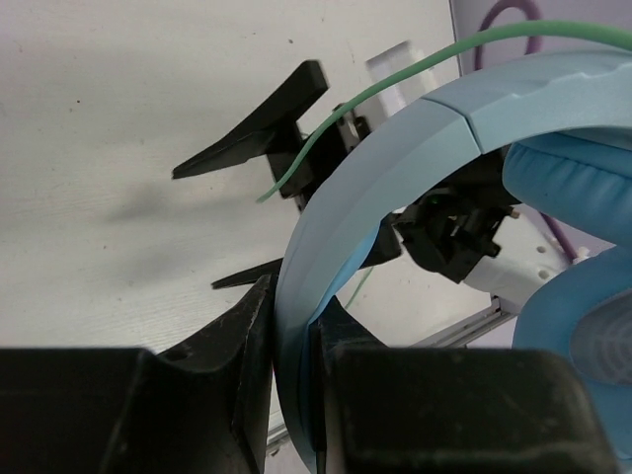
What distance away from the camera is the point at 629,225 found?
0.095m

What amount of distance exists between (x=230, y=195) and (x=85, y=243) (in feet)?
0.543

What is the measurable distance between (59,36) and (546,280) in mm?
492

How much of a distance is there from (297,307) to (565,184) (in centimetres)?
7.8

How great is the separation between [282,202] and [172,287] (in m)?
0.176

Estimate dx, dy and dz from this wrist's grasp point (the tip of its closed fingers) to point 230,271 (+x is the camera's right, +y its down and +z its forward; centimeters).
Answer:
(-8.9, 2.0, 31.8)

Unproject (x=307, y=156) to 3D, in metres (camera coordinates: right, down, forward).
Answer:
(-0.001, -0.059, 0.274)

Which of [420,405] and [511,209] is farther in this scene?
[511,209]

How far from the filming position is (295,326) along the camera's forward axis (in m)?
0.101

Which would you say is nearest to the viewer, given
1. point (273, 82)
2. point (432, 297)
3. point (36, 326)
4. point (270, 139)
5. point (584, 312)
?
point (584, 312)

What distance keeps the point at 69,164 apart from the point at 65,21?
141mm

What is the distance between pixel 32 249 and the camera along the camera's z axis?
35.6 cm

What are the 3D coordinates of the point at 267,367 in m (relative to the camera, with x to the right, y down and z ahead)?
(-0.011, 0.035, 0.108)

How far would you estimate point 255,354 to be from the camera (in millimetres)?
87

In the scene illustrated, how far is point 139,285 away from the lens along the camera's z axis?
40.9cm

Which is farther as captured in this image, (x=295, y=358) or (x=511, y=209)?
(x=511, y=209)

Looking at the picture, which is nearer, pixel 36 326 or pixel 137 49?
pixel 36 326

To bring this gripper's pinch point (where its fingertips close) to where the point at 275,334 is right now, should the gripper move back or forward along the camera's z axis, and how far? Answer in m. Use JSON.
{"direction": "back", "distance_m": 0.040}

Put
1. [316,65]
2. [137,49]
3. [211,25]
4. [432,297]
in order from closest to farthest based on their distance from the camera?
[316,65]
[137,49]
[211,25]
[432,297]

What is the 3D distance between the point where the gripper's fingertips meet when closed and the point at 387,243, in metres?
0.095

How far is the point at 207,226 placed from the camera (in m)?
0.453

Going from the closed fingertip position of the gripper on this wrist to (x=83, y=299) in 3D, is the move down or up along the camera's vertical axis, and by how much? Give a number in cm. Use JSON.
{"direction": "down", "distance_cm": 4.1}

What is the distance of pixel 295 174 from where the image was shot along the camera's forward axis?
0.286 meters

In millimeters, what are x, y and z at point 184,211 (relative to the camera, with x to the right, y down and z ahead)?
(-141, -33, 438)

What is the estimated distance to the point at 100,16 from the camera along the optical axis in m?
0.393

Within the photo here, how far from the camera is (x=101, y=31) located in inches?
15.49

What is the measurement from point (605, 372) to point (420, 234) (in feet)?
0.600
